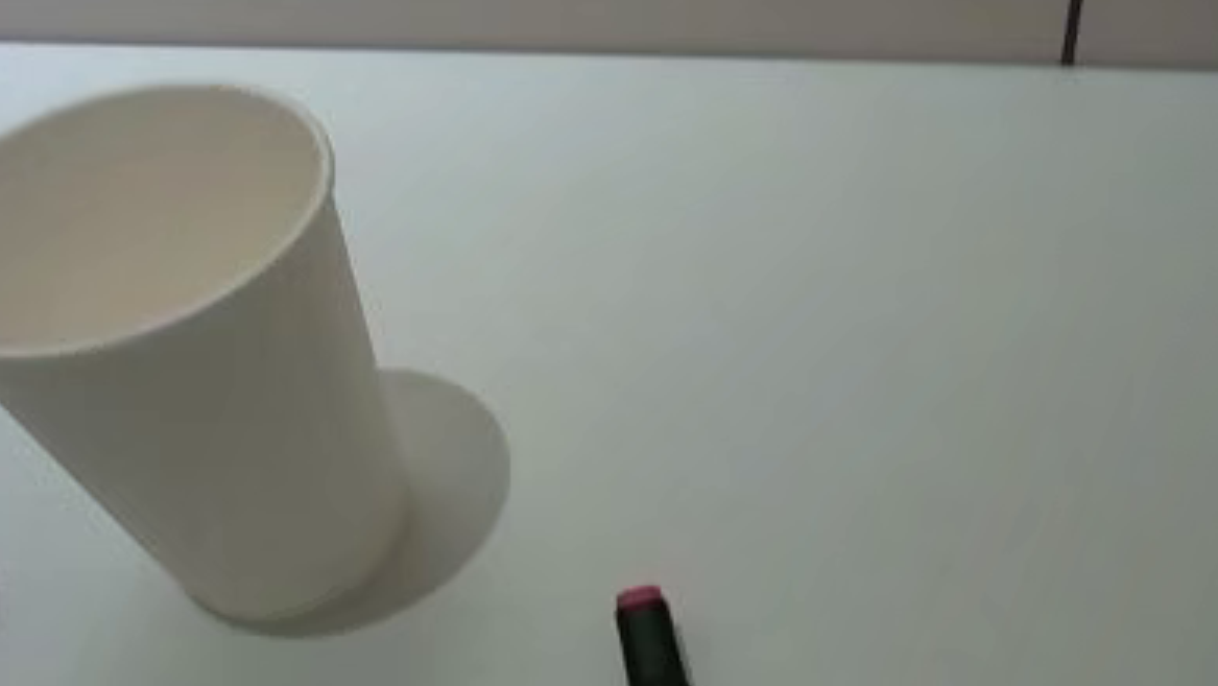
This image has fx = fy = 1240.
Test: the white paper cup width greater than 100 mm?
no
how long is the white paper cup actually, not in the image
124 mm
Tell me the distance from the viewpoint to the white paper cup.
228 mm
